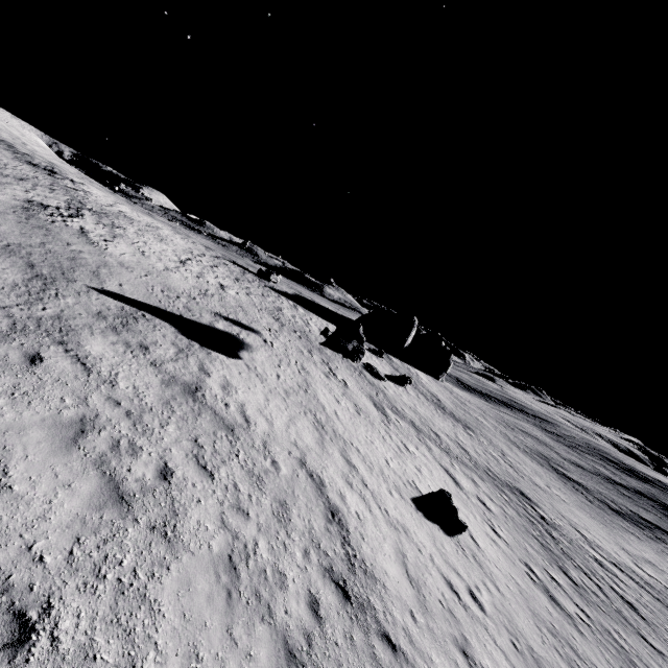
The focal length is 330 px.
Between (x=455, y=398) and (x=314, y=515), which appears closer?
(x=314, y=515)

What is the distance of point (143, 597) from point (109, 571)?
67 centimetres

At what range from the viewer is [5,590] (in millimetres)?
4316

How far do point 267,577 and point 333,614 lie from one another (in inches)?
65.3

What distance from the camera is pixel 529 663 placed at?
958cm

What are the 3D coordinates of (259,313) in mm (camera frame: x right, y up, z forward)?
(-5485, 1496, 24547)

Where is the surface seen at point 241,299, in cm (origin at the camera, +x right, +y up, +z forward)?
(-691, 262, 2498)

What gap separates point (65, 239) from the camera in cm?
1498

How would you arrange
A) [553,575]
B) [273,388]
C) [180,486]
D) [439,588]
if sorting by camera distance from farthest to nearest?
[553,575]
[273,388]
[439,588]
[180,486]

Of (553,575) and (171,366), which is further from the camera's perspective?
(553,575)

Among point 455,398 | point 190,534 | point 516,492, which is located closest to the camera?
point 190,534

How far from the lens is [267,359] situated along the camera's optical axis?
693 inches

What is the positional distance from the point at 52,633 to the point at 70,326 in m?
8.08

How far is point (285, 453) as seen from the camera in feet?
36.2

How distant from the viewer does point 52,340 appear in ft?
28.9

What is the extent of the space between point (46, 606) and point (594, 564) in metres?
27.9

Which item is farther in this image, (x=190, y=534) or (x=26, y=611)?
(x=190, y=534)

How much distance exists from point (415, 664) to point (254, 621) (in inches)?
160

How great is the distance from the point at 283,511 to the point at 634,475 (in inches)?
3047

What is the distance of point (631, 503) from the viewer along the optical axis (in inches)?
1694

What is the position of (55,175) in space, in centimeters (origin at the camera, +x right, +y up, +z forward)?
(-2031, 1155, 2439)

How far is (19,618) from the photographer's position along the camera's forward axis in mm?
4180

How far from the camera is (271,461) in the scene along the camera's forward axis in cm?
1017
